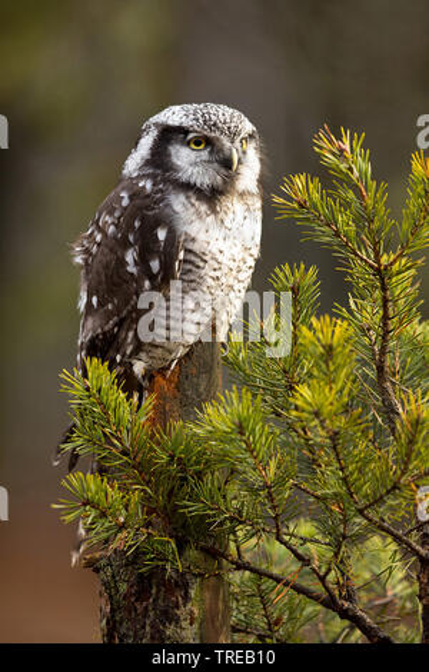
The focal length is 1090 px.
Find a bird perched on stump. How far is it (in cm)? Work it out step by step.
Position in the image: (172, 240)
Opposite edges: (72, 461), (223, 106)
Size in pixels = sqrt((223 - 72)^2 + (461 - 106)^2) = 386 px
Physical size ≈ 32.0 cm
Depth = focal length * physical size / size in pixels = 1090 * 32.0 / 386 = 90.4 cm
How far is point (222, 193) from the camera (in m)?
0.898
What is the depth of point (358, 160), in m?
0.648
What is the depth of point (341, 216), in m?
0.667
